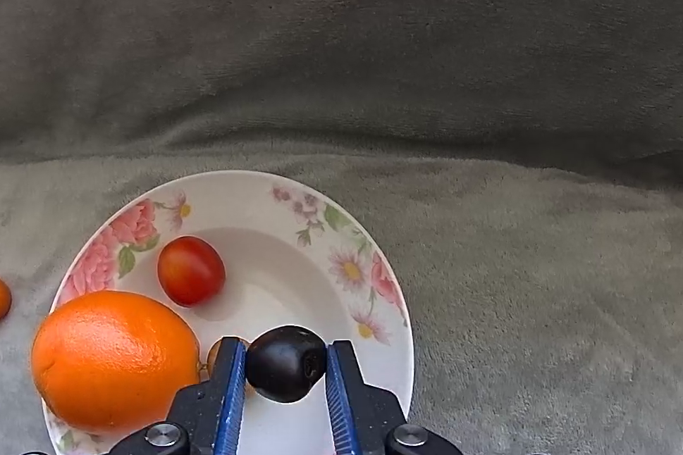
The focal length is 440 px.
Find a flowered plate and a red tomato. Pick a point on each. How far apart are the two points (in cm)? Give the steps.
Flowered plate: at (299, 260), depth ≈ 19.5 cm
Red tomato: at (189, 270), depth ≈ 19.4 cm
Offset across the image ≈ 5.0 cm
Depth offset = 19.5 - 19.4 = 0.1 cm
Distance = √(offset across the image² + depth offset²) = √(5.0² + 0.1²) = 5.0 cm
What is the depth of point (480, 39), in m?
0.154
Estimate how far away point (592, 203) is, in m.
0.182
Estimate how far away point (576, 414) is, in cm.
14.9
